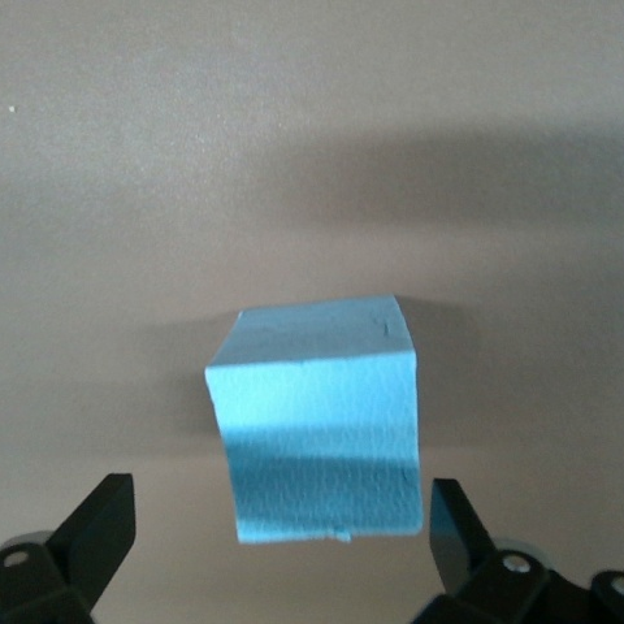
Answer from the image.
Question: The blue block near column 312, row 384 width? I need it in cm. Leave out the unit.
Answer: 5.3

